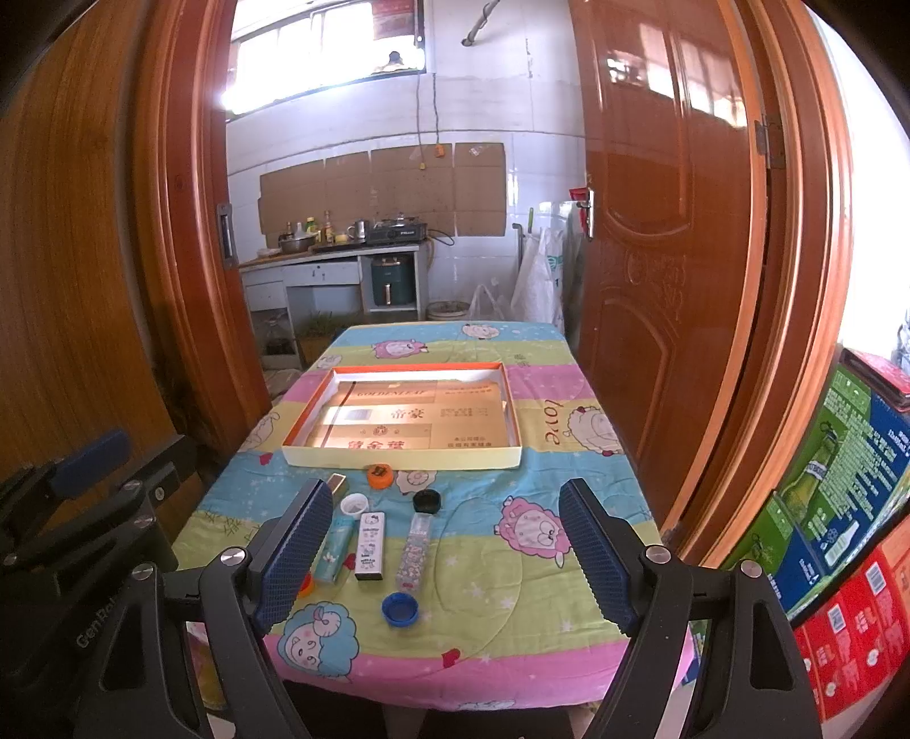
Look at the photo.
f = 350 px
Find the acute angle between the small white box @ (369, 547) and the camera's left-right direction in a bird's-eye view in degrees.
82

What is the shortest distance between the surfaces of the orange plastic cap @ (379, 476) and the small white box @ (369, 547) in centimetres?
4.8

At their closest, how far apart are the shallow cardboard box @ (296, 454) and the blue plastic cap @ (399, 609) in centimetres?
17.1

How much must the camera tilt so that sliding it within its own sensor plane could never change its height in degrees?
64

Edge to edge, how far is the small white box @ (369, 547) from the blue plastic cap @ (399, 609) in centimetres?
2.8

